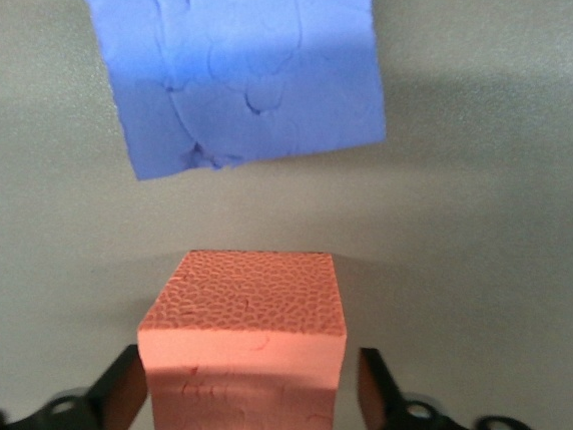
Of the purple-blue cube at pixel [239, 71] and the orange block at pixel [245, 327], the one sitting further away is the orange block.
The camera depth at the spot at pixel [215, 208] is 0.155 meters.
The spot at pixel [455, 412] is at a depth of 0.180 meters.
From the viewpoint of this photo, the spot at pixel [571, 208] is 0.153 meters away.
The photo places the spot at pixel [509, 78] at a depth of 0.140 meters.
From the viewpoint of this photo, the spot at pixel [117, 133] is 0.148 meters away.
